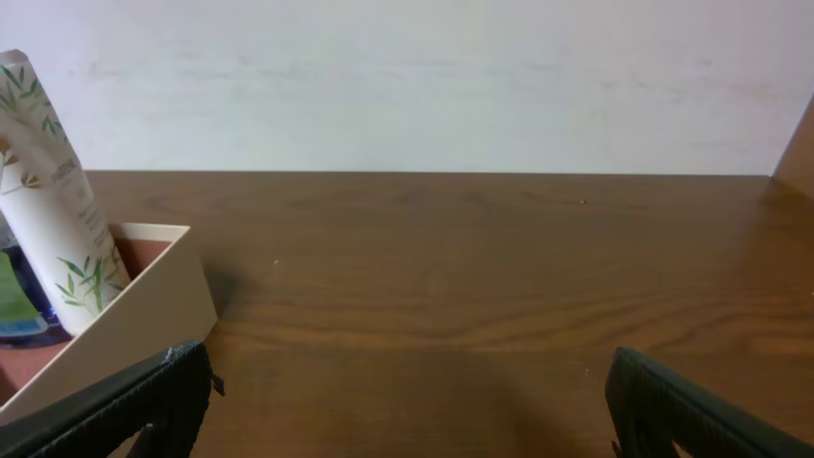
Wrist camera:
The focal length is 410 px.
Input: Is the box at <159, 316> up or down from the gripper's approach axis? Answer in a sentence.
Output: For pointing at the box at <159, 316>, the required vertical shift in gripper coordinates is down.
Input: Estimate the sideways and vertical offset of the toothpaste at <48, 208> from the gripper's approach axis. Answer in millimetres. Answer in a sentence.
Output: Aligning the claw with the toothpaste at <48, 208> in the gripper's own frame takes 217mm left and 22mm down.
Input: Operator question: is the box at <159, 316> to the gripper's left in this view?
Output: Yes.
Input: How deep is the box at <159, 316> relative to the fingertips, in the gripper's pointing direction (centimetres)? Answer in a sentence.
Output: The gripper's remaining advance to be level with the box at <159, 316> is 14.9cm.
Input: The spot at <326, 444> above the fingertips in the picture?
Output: No.
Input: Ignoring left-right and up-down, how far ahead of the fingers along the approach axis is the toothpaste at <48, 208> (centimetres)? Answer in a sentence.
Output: Only counting the approach direction, the toothpaste at <48, 208> is forward of the fingertip plane by 15.8cm.
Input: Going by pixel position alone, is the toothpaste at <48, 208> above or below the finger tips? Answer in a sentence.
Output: The toothpaste at <48, 208> appears above the finger tips in the shot.
